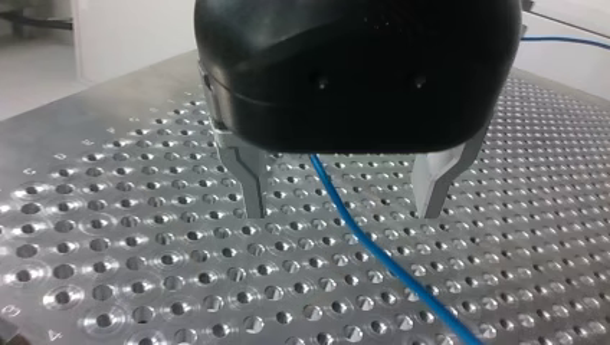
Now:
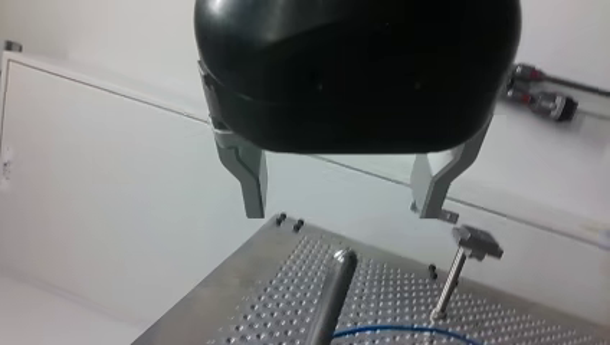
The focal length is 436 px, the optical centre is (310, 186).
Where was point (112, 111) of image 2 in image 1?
out of view
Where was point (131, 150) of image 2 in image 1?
out of view
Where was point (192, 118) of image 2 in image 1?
out of view
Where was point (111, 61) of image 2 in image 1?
out of view
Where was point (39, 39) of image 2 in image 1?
out of view
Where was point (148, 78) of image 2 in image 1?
out of view
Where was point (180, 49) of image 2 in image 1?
out of view
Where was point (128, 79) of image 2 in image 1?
out of view
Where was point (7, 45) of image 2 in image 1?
out of view
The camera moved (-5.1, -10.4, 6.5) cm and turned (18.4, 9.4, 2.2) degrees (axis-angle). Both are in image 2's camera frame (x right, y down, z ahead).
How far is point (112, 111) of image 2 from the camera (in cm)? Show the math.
Same point in image 1: out of view, so can't triangulate
Estimated depth ≈ 124.0 cm
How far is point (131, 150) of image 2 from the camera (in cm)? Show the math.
Same point in image 1: out of view, so can't triangulate
Estimated depth ≈ 125.4 cm
